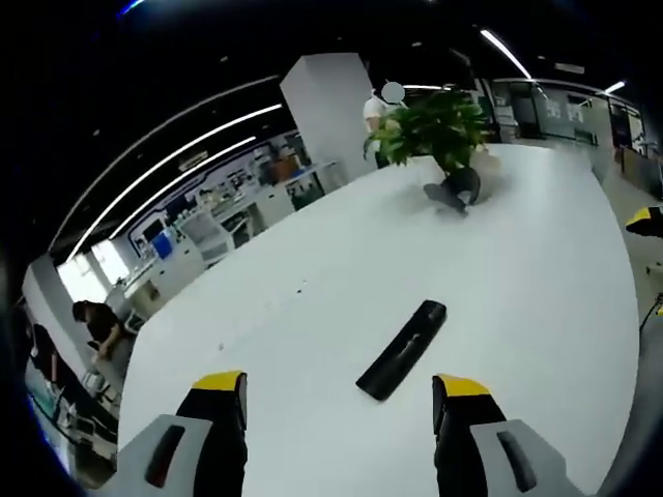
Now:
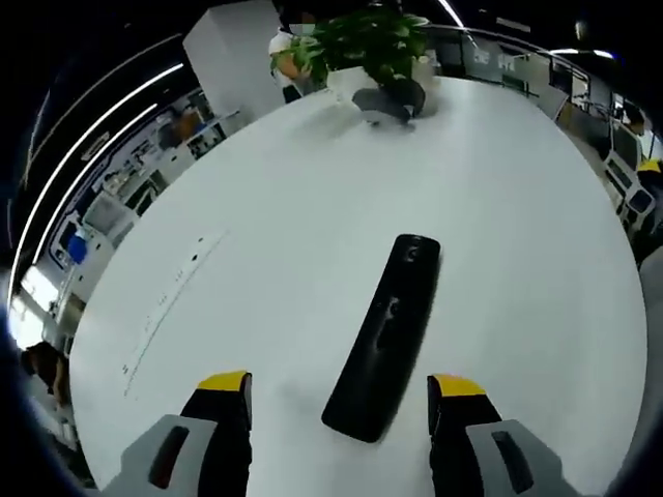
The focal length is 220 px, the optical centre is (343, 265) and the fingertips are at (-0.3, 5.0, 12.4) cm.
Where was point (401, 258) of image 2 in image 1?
[424, 313]
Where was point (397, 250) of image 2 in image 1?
[422, 308]
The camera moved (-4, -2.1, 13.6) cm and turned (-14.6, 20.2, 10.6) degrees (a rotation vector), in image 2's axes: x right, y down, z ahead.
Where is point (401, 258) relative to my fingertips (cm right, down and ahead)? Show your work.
In image 1: (424, 313)
Lens distortion: too large to triangulate
Depth by eye ~ 16.1 cm
Right of the camera ~ 4.4 cm
Down from the camera ~ -0.6 cm
From the fingertips = (right, down, depth) - fingertips = (4.4, -0.6, 16.1) - (-0.3, 5.0, 12.4) = (4.7, -5.6, 3.7) cm
Between the fingers? no
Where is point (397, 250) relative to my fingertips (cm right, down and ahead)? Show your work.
In image 1: (422, 308)
Lens distortion: too large to triangulate
Depth by eye ~ 16.8 cm
Right of the camera = (x - centre x) * depth / focal length = (397 - 343) * 16.8 / 220 = 4.1 cm
Down from the camera = (y - centre y) * depth / focal length = (250 - 265) * 16.8 / 220 = -1.1 cm
From the fingertips = (right, down, depth) - fingertips = (4.1, -1.1, 16.8) - (-0.3, 5.0, 12.4) = (4.4, -6.1, 4.4) cm
Between the fingers? no
